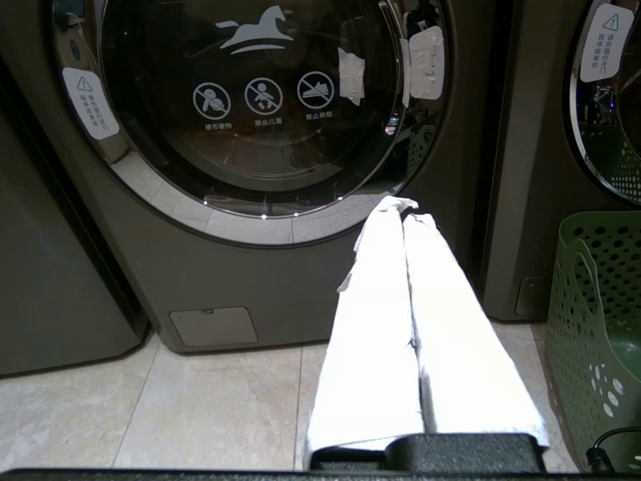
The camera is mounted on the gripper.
After flipping this image so top swaps with bottom, is the white label seen at column 83, row 84 on the left or right? Return JSON.
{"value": "left"}
In a left-right mirrored copy of the photo, which side of the paper label seen at column 428, row 52 is the white label seen at column 83, row 84 on, left or right? Return JSON.
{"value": "right"}
Suppose the paper label seen at column 428, row 52 gets nudged to the right in the picture; would it end up more centred? Return JSON.
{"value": "no"}
